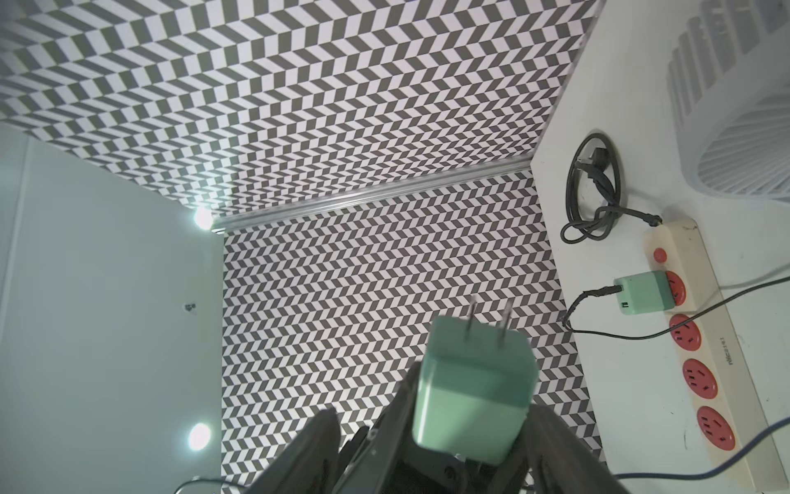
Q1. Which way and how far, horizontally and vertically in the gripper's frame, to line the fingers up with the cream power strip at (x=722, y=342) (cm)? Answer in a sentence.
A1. To line the gripper up with the cream power strip at (x=722, y=342) in its own frame, it should move 29.5 cm to the right and 9.8 cm down.

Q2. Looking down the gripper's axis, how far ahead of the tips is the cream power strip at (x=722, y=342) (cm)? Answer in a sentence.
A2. For the fingertips to be even with the cream power strip at (x=722, y=342), the arm must advance 14.2 cm.

